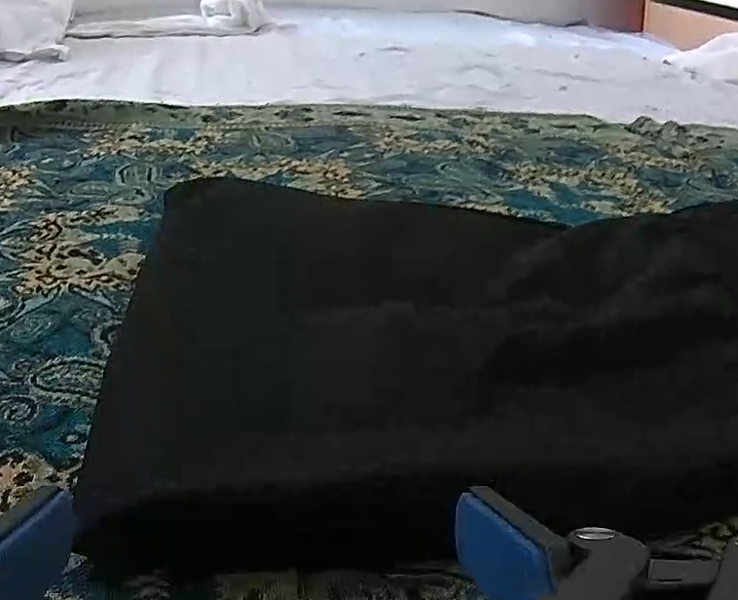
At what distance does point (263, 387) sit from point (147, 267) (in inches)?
4.32

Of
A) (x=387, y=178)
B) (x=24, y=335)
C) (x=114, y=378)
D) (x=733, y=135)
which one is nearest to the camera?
(x=114, y=378)

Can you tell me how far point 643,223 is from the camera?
37.6 centimetres

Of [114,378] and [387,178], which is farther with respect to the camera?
[387,178]

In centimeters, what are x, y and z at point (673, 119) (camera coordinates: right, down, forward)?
(37.6, -21.9, 82.1)

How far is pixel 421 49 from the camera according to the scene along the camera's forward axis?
1.16 metres

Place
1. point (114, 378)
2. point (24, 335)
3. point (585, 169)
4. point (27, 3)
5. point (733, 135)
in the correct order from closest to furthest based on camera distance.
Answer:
point (114, 378) → point (24, 335) → point (585, 169) → point (733, 135) → point (27, 3)

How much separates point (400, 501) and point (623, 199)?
40.3 cm

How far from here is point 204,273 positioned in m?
0.32

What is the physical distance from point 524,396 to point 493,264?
0.10 meters

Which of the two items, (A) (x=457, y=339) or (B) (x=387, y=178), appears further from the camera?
(B) (x=387, y=178)

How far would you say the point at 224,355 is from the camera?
0.27m

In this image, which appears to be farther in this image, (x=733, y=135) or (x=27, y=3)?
(x=27, y=3)

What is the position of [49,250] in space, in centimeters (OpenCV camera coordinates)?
(-17.3, -2.8, 36.9)

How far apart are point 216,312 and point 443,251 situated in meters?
0.12

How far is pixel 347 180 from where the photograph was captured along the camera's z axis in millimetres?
500

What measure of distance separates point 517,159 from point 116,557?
50.0 cm

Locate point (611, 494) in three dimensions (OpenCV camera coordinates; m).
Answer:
(0.074, 0.057, 0.207)

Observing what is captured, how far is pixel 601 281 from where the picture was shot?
1.112 feet

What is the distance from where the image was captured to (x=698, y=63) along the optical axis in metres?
1.13

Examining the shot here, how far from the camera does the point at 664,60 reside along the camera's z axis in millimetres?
1198

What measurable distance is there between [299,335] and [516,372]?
3.33 inches

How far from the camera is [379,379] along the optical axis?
10.16 inches
